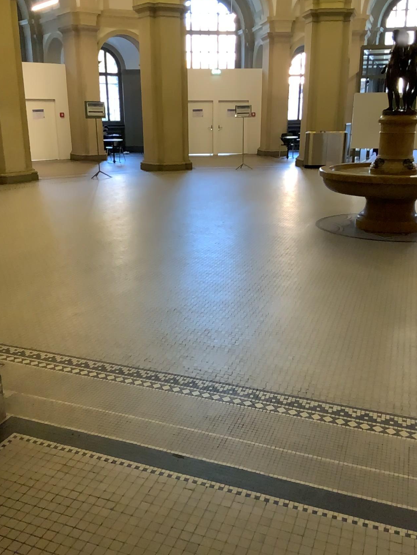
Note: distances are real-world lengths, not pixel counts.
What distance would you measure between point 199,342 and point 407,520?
1.89 m

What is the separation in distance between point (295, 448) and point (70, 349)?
1.75 metres

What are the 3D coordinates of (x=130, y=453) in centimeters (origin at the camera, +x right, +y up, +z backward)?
(-37, -83, -248)

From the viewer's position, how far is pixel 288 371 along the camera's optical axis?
328 cm

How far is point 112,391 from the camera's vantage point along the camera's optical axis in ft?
10.0

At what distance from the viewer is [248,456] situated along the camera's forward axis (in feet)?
8.06

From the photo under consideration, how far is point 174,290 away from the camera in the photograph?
15.4 feet

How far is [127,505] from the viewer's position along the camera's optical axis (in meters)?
2.16

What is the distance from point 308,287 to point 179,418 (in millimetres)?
2333

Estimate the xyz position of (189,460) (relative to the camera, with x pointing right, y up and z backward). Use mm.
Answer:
(-87, -842, -2427)

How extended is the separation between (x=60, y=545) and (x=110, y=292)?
2818 millimetres

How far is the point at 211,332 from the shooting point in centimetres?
384

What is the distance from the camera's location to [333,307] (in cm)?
430

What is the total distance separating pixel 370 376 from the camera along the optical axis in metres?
3.20

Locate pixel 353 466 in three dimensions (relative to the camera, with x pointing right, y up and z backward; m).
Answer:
(0.65, -0.85, -2.39)

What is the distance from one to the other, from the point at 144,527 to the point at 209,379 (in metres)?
1.22

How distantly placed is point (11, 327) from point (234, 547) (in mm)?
2606

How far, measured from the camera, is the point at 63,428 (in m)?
2.68
